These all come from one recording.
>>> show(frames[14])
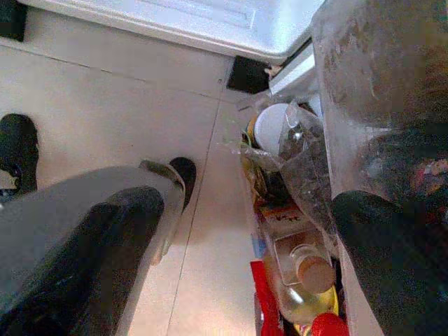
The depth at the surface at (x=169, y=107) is 58.2 cm.
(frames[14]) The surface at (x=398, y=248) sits 6.7 cm from the camera.
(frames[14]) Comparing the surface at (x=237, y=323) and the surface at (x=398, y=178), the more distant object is the surface at (x=237, y=323).
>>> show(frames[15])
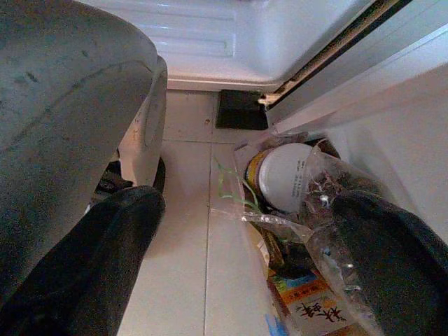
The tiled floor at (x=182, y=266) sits 55.9 cm from the camera.
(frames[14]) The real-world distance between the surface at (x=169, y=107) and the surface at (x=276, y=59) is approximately 22.9 cm.
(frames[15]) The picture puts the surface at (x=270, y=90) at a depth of 43.5 cm.
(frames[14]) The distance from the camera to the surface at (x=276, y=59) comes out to 50.2 cm.
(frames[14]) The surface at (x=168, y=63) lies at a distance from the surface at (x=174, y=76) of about 2.6 cm.
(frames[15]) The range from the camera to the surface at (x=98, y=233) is 6.6 cm.
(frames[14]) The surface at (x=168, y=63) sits 56.4 cm from the camera.
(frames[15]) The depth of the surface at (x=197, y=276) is 55.8 cm.
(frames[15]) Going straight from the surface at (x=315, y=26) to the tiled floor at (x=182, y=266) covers 47.0 cm.
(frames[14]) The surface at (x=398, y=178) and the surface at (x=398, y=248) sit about 5.0 cm from each other.
